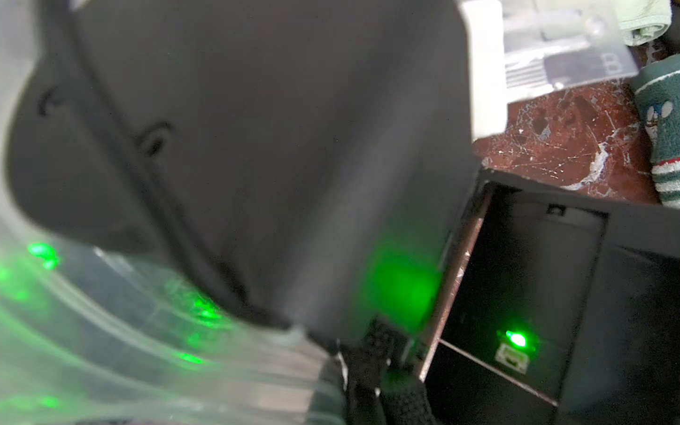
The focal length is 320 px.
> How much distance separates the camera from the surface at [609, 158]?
roughly 29.0cm
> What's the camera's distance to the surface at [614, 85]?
roughly 30.1cm
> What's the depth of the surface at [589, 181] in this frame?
roughly 28.3cm
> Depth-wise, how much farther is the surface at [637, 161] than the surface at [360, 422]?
roughly 22.5cm
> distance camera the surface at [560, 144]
roughly 28.2cm
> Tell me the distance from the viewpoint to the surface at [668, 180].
roughly 27.8cm
